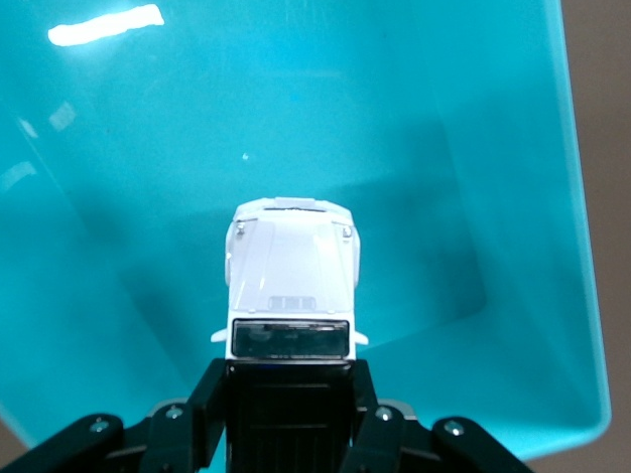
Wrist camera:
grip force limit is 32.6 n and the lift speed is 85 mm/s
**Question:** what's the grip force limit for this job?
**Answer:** 32.6 n

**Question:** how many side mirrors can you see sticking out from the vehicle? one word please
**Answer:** two

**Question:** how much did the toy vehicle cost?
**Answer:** i can't tell its price from a photo.

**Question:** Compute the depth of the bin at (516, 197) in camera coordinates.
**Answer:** Around 18.2 cm

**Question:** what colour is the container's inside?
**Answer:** bright cyan blue

